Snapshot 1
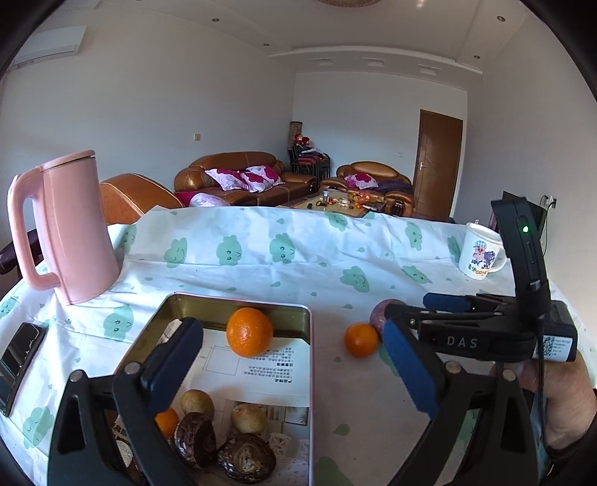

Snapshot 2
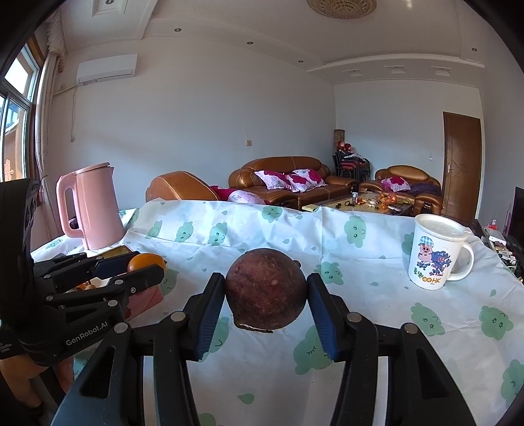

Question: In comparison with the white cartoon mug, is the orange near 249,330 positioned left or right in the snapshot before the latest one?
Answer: left

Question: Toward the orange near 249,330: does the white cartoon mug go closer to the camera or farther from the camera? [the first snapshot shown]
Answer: closer

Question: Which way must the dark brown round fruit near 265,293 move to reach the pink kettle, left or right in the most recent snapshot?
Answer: left

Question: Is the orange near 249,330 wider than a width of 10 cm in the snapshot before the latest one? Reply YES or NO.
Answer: NO

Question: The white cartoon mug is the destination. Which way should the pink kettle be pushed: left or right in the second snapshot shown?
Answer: right

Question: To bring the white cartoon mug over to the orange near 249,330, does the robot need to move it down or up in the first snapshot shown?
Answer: down

